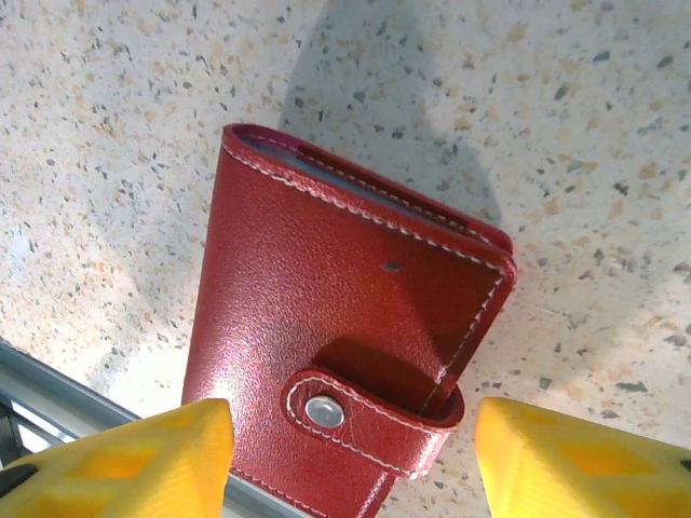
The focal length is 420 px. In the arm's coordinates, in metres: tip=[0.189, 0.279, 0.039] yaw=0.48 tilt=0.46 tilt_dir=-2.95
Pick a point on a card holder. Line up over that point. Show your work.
Card holder: pixel (346, 325)
Going straight down, the gripper lands at: (364, 404)
Gap right in the image ≈ -0.006 m
Gap up in the image ≈ 0.018 m
Image right, in the arm's axes = (cos(yaw), sin(yaw)) = (cos(0.48), sin(0.48)) = (0.887, 0.462)
Image up, in the arm's axes = (-sin(yaw), cos(yaw)) = (-0.462, 0.887)
Move = gap right × image right + gap up × image up = -0.006 × (0.887, 0.462) + 0.018 × (-0.462, 0.887) = (-0.014, 0.013) m
Target = tip + move = (0.189, 0.279) + (-0.014, 0.013) = (0.175, 0.292) m
Length of the move = √((-0.014)² + 0.013²) = 0.019 m
Lined up before moving (within 0.02 m)? 0.019 < 0.02, so yes
